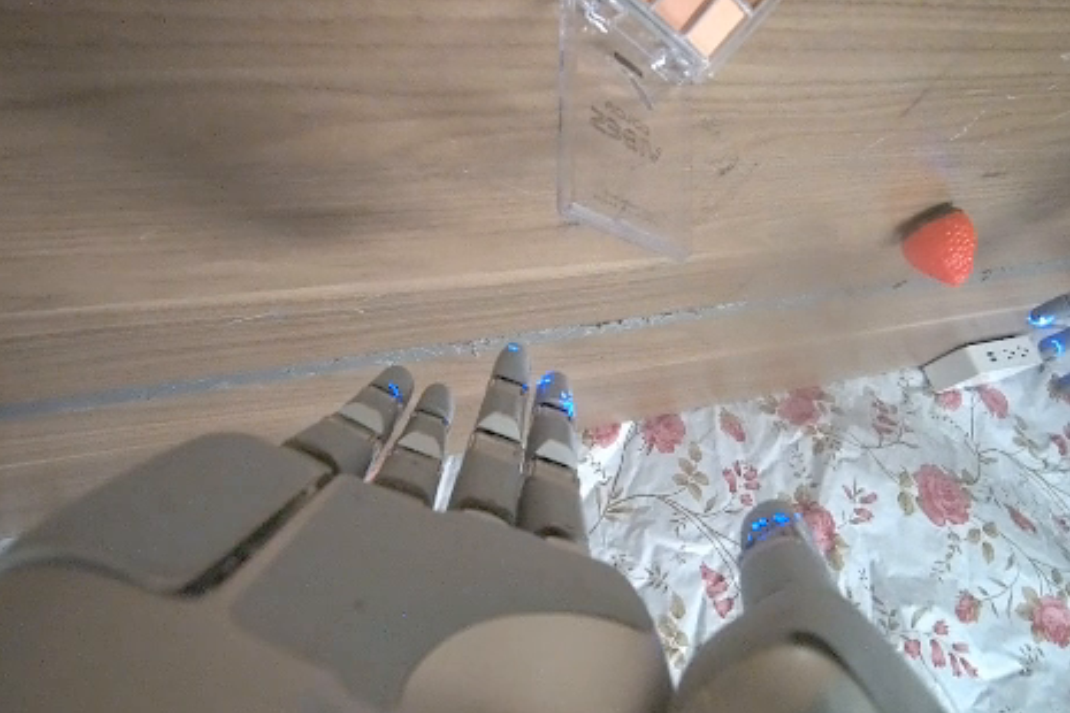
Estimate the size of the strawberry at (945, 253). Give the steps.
True size ≈ 4.6 cm
Edge pixels: (930, 222), (961, 284)
Apparent size = √((961 - 930)² + (284 - 222)²) = 69 px
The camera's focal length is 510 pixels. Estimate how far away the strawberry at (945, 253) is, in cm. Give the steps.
Distance = focal length × true size / apparent size = 510 × 4.6 / 69 = 34.0 cm
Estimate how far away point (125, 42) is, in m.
0.15
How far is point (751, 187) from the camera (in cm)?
29.3
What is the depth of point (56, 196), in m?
0.19
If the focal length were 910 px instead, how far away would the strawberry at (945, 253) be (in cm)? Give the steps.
Distance = focal length × true size / apparent size = 910 × 4.6 / 69 = 60.7 cm
